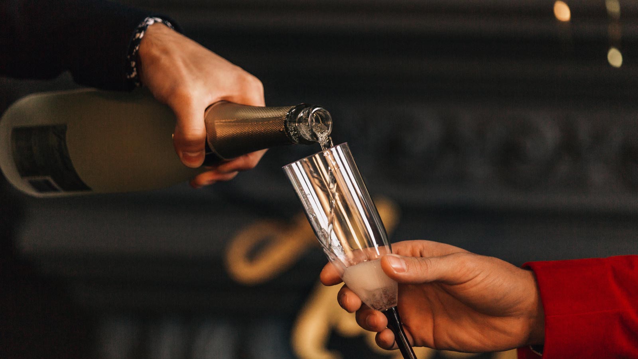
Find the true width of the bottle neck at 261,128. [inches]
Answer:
Close to 1.2 inches.
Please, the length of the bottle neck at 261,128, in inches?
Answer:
Maybe 3.8 inches.
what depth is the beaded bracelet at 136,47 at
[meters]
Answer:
I'd say 0.563 meters.
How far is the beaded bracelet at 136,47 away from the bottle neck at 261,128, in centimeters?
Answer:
I get 13.5 centimeters.
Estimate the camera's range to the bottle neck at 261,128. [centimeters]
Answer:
I'd estimate 51.9 centimeters.
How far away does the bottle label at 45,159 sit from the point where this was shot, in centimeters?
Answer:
Looks like 61.5 centimeters.
